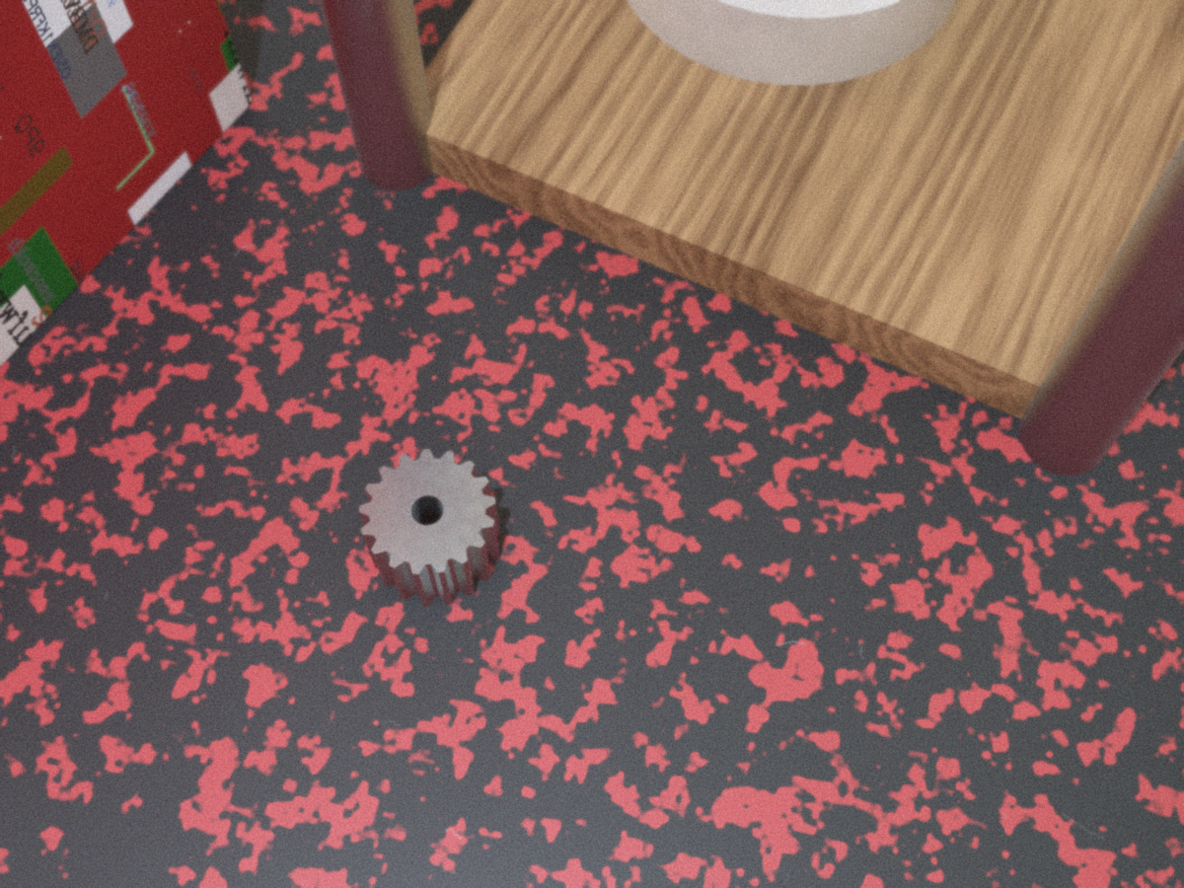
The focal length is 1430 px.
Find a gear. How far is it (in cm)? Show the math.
Location: (438, 546)
Endpoints: (406, 455), (455, 592)
Apparent size = sqrt((455 - 406)^2 + (592 - 455)^2) = 145 px
Physical size: about 3.2 cm
Distance from the camera = focal length * physical size / apparent size = 1430 * 3.2 / 145 = 31.6 cm
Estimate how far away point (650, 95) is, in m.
0.360
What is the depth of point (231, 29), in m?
0.391
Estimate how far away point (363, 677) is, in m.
0.310
